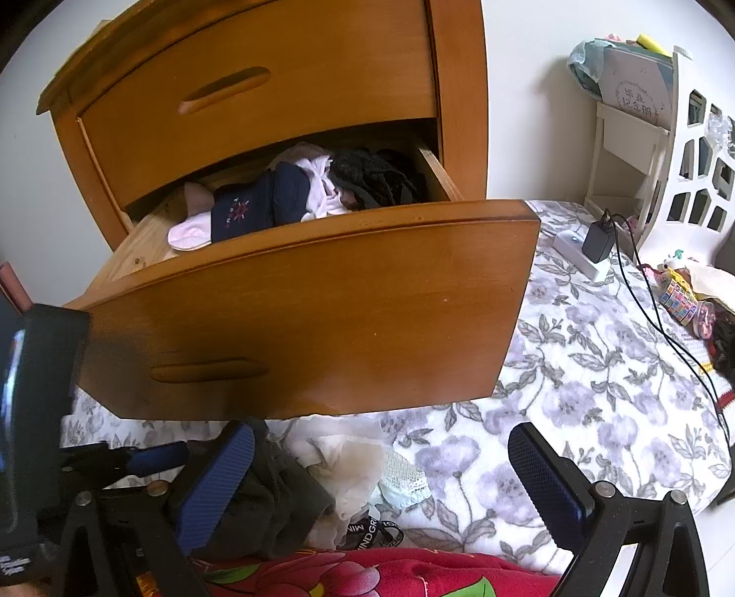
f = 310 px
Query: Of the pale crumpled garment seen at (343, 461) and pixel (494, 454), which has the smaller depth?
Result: The nearer one is the pale crumpled garment seen at (343, 461).
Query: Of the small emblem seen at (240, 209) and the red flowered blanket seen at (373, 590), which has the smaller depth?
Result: The nearer one is the red flowered blanket.
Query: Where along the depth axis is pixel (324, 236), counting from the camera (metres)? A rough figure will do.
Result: Close to 0.11 metres.
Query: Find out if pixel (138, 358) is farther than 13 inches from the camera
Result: No
